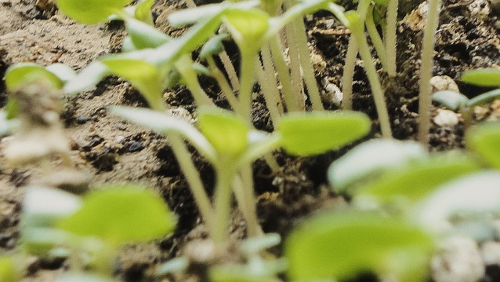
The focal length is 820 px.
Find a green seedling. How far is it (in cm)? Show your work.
Location: (248, 149)
Endpoints: (114, 113), (368, 130)
Size in the image = √((368 − 114)² + (130 − 113)²) = 255 px
True size ≈ 2.5 cm
Distance from the camera = focal length × true size / size in the image = 820 × 2.5 / 255 = 8.0 cm
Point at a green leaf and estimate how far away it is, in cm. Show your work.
Location: (356, 247)
Endpoints: (285, 248), (433, 246)
Size in the image = √((433 − 285)² + (248 − 246)²) = 148 px
True size ≈ 1.0 cm
Distance from the camera = focal length × true size / size in the image = 820 × 1.0 / 148 = 5.5 cm
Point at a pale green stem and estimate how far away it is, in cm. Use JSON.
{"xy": [429, 52], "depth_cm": 9.9}
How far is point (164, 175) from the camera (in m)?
0.113
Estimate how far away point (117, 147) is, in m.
0.119
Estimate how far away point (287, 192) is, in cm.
10.1
